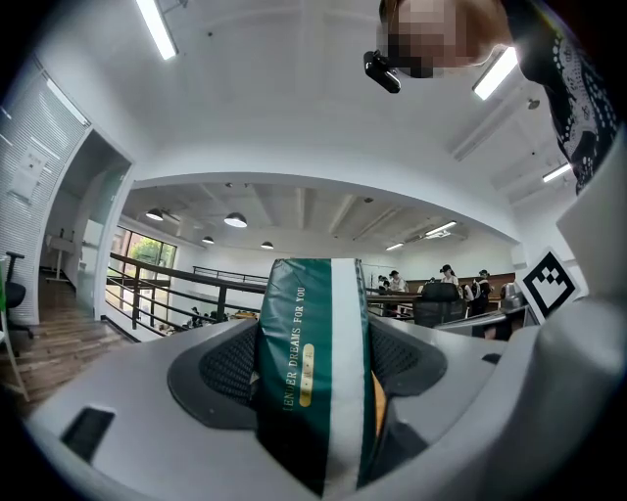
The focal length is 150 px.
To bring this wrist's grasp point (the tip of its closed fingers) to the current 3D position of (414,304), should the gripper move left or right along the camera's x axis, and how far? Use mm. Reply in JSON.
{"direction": "right", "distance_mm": 960}

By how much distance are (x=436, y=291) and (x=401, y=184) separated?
1.26 metres

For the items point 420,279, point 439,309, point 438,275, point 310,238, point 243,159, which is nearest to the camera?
point 439,309

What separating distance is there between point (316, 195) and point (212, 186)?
3335mm

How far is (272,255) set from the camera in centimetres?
664.0

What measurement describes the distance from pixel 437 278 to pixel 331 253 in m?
4.53

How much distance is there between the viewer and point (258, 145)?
5.090ft

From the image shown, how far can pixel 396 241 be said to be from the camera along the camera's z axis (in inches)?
246.94

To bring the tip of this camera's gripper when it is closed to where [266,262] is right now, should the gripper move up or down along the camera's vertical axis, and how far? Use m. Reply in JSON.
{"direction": "down", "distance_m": 0.623}

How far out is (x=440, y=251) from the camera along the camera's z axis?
4571mm

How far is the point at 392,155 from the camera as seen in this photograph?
5.526ft

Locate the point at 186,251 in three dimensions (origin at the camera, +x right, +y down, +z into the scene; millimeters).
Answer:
(-5918, 193, 5755)

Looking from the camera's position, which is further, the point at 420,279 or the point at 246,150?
the point at 420,279

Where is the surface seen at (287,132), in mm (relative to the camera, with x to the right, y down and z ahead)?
(-322, -1519, 1639)

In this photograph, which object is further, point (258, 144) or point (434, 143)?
point (434, 143)

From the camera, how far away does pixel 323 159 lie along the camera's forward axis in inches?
60.68

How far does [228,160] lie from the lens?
4.794ft

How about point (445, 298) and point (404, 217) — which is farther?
point (404, 217)

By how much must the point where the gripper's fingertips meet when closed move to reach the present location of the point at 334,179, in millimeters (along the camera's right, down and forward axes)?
(230, -779, 1363)

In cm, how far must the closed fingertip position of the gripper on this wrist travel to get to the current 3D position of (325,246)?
688.2

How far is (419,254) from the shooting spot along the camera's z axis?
17.767ft

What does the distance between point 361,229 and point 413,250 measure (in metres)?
2.56

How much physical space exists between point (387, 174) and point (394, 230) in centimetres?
472.5

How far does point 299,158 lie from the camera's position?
4.997ft

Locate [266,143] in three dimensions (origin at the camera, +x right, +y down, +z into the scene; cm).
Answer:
(-55.8, -129.9, 156.6)

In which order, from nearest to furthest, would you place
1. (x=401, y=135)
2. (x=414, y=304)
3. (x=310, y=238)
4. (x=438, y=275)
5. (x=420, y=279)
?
(x=414, y=304)
(x=401, y=135)
(x=438, y=275)
(x=420, y=279)
(x=310, y=238)

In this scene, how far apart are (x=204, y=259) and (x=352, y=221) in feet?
22.81
